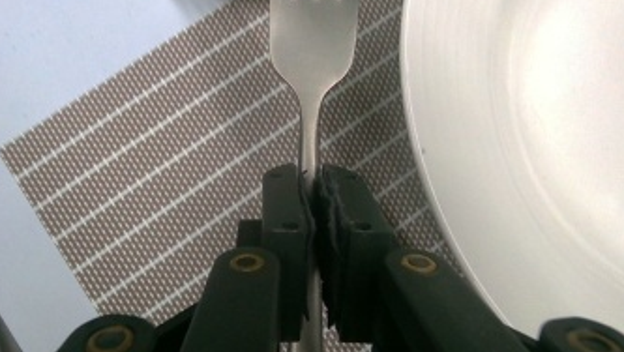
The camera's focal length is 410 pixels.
Is it the spot at pixel (480,105) or the spot at pixel (392,156) that's closer to the camera? -> The spot at pixel (480,105)
Would you say the spot at pixel (566,289) or the spot at pixel (195,14) is farther from the camera? -> The spot at pixel (195,14)
which one closer to camera, the spot at pixel (415,90) or the spot at pixel (276,132)? -> The spot at pixel (415,90)
From where this photo was taken, how far away is the spot at pixel (398,351)? -> Approx. 6.7 cm
Give an estimate of the distance between the spot at pixel (276,132) and the spot at pixel (415,90). -> Approx. 5.1 cm
